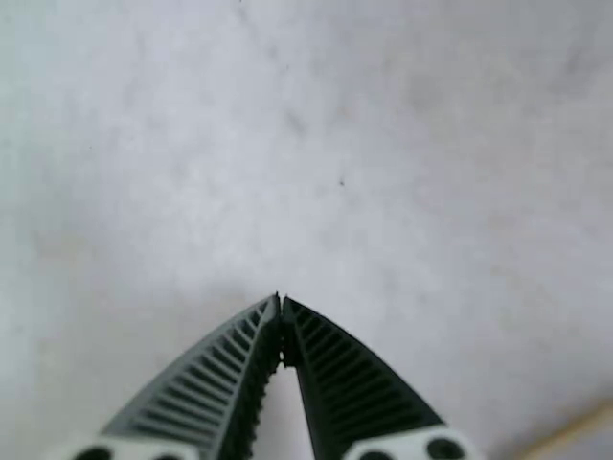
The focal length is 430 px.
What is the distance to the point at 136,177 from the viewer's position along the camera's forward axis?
165 mm

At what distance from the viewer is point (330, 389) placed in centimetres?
9.3

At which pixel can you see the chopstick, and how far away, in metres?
(574, 431), 0.129 metres

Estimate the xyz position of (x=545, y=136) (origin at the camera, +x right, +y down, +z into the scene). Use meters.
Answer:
(0.080, -0.032, 0.146)

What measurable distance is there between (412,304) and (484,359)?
2.7 centimetres

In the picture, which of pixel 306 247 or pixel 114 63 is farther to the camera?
pixel 114 63

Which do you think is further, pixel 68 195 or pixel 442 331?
pixel 68 195

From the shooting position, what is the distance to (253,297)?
5.89 inches

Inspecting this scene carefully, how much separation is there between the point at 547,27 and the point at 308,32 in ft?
0.280

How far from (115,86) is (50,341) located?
0.330 feet

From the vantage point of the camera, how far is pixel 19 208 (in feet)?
0.557

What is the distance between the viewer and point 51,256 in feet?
0.538

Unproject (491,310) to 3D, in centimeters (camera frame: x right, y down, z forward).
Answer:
(5.9, 2.6, 13.8)

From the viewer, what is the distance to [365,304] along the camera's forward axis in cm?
14.4

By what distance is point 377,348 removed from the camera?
0.462ft

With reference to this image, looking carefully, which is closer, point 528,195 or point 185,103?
point 528,195

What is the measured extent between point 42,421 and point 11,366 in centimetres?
2.3

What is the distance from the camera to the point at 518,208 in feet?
0.468
